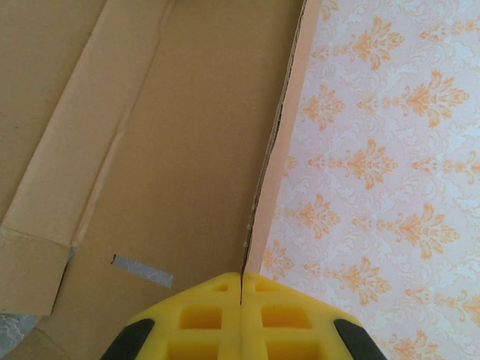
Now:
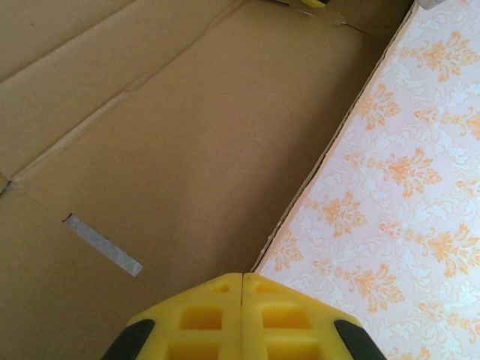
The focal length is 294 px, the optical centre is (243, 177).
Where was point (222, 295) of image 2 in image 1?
on the gripper
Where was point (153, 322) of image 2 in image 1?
on the gripper
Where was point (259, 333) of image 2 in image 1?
on the gripper
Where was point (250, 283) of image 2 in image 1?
on the gripper
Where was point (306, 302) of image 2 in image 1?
on the gripper
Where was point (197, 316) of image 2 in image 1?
on the gripper
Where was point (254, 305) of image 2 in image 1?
on the gripper
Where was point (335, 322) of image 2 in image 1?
on the gripper
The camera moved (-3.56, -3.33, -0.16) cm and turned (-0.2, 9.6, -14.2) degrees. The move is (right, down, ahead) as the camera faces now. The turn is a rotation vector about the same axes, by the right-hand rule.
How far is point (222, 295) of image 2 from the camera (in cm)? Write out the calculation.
In image 1: it moves with the camera, so can't triangulate
Estimated depth ~ 7.6 cm
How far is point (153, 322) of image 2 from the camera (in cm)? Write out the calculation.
In image 1: it moves with the camera, so can't triangulate
Estimated depth ~ 6.3 cm
